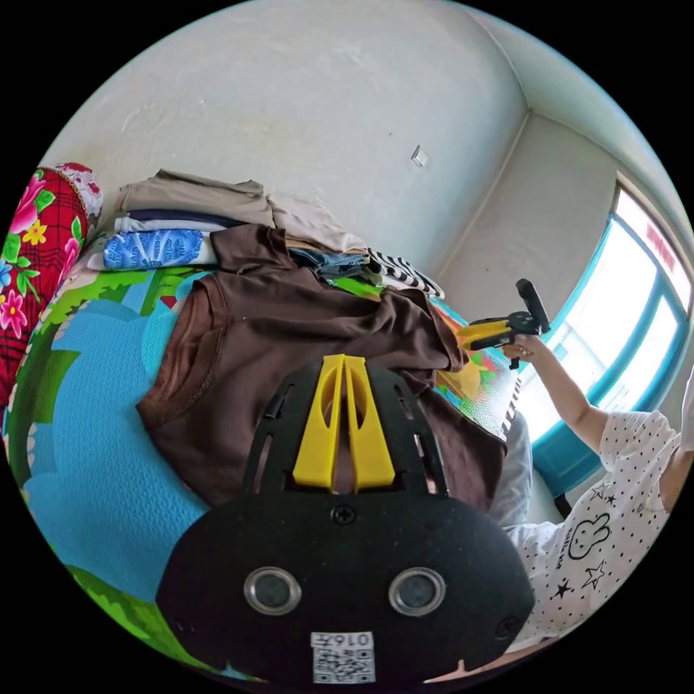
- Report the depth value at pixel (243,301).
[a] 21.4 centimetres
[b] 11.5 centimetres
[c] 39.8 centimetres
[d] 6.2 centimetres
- c
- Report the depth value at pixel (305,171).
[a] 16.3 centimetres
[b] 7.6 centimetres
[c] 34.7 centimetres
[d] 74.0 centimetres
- d
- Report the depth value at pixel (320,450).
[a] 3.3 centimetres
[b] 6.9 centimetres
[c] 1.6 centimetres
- b
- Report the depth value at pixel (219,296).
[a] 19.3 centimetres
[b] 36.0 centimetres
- b
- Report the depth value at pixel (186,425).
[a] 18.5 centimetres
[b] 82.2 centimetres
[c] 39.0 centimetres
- a
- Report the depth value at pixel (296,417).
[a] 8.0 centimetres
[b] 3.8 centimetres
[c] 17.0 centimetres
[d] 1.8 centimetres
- a
